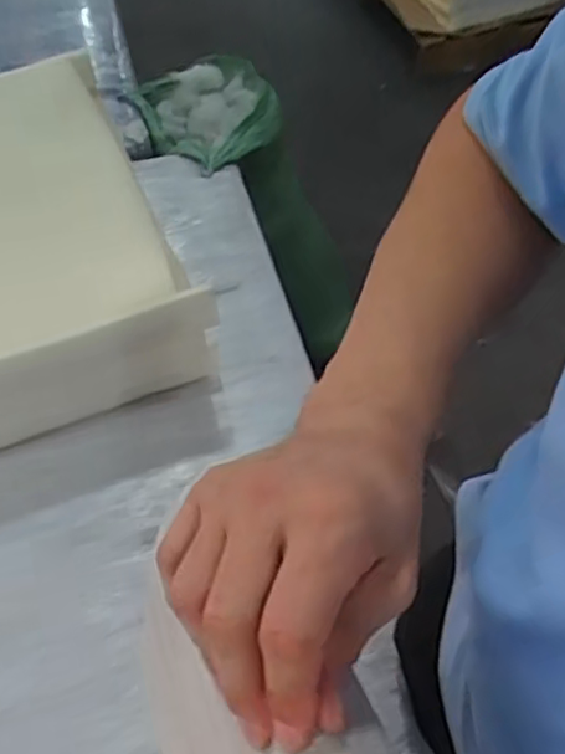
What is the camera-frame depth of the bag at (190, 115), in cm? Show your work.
Edges: (149, 143), (274, 89)
Actual size across the view ≈ 22.4 cm
Size in the image = √((274 − 149)² + (143 − 89)²) = 136 px
Focal length ≈ 750 px
Distance = focal length × actual size / size in the image = 750 × 22.4 / 136 = 123.5 cm
